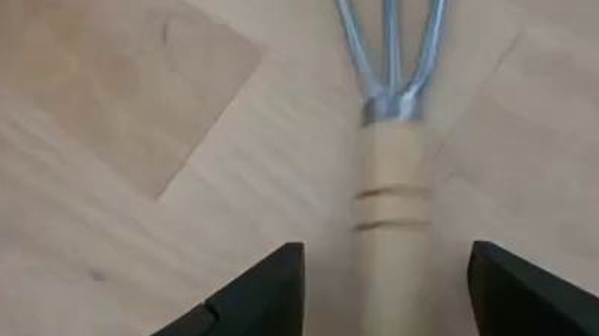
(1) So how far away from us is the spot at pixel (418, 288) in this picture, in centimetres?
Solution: 11.3 centimetres
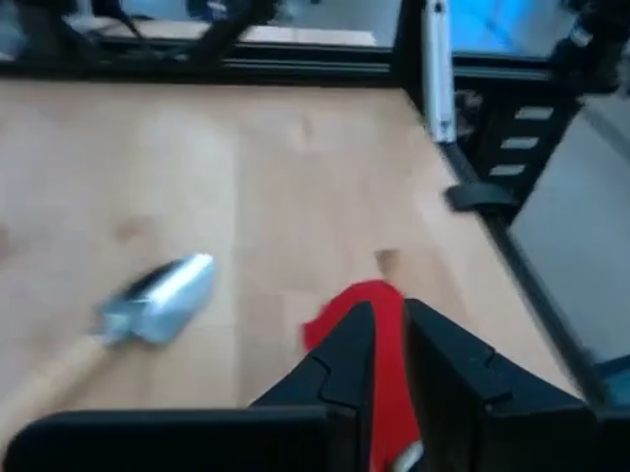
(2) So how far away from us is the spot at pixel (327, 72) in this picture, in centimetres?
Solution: 46.0 centimetres
